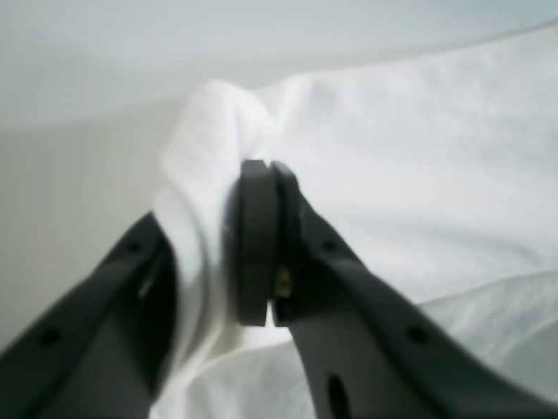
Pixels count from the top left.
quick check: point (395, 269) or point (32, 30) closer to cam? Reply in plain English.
Point (32, 30), by the look of it.
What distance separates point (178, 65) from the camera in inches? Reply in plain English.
The camera is 6.0 in from point (178, 65).
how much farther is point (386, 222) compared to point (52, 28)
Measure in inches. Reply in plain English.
Around 1.4 in, I think.
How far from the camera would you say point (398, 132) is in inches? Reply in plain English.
The camera is 6.7 in from point (398, 132).
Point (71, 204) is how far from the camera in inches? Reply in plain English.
Looks like 5.9 in.
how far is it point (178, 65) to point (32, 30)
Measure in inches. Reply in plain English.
2.2 in
